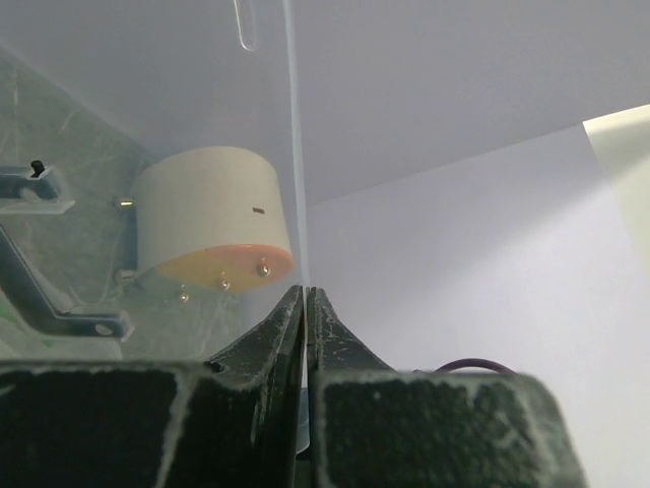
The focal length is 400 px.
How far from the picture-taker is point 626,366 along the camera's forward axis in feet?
2.500

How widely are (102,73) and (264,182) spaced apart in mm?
293

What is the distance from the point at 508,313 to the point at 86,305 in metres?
0.775

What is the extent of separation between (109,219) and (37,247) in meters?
0.142

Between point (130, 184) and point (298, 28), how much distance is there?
0.388 metres

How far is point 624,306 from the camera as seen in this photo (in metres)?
0.794

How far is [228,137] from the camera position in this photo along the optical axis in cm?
77.2

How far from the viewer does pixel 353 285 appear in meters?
0.947

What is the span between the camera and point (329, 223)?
1023 millimetres

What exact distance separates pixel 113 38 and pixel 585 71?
82.5 cm

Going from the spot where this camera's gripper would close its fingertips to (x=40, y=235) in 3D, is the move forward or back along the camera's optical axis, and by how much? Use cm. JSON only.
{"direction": "forward", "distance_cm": 35.5}

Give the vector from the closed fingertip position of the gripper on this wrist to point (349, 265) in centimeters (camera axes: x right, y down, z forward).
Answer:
(6.2, 2.8, 81.8)

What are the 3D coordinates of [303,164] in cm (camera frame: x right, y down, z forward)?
(-4.6, -18.4, 88.9)

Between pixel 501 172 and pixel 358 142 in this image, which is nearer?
pixel 358 142

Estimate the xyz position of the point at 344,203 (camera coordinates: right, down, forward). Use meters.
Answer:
(0.054, -0.110, 1.028)

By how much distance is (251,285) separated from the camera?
27.27 inches

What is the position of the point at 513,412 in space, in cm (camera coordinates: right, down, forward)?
(1.5, 1.3, 3.1)

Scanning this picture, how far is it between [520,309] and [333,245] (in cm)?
44.4

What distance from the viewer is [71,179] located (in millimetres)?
577

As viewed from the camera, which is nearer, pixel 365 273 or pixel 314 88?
pixel 314 88

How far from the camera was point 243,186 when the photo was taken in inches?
23.17

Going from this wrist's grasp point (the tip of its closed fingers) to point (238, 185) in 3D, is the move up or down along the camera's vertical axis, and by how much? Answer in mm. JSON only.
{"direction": "up", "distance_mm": 108}

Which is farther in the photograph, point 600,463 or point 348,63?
point 600,463

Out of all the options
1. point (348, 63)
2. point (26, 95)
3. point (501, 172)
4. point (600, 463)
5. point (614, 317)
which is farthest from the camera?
point (501, 172)

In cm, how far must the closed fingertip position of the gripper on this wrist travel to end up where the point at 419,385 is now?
11.7

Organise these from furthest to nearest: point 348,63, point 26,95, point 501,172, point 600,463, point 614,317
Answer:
point 501,172, point 614,317, point 600,463, point 348,63, point 26,95

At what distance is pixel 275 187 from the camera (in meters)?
0.663
